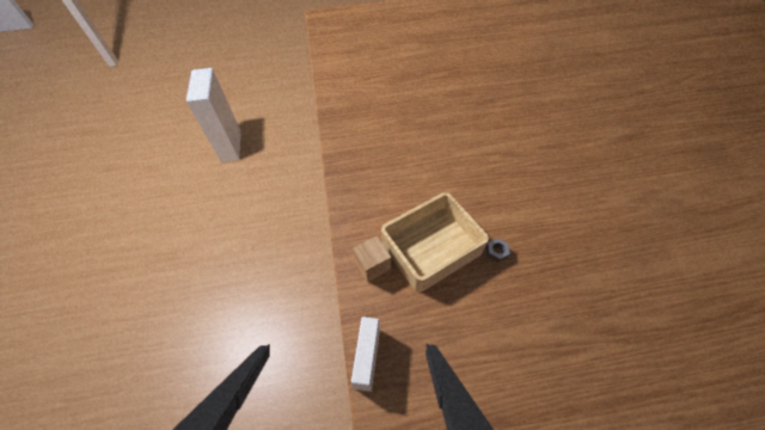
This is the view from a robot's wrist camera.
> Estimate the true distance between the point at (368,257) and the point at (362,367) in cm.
9.5 centimetres
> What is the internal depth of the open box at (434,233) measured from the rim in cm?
2.4 centimetres
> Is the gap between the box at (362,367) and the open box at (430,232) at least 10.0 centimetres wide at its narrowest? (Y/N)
N
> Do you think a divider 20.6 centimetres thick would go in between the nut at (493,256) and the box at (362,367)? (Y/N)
N
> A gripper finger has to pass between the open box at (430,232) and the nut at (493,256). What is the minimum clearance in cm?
0.4 centimetres
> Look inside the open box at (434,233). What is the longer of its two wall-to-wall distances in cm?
7.5 centimetres
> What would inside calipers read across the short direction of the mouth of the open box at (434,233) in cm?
6.1 centimetres
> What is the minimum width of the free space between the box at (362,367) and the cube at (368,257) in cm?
4.3 centimetres
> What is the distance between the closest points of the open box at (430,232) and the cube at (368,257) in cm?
0.7 centimetres
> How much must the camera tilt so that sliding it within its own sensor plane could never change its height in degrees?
34°
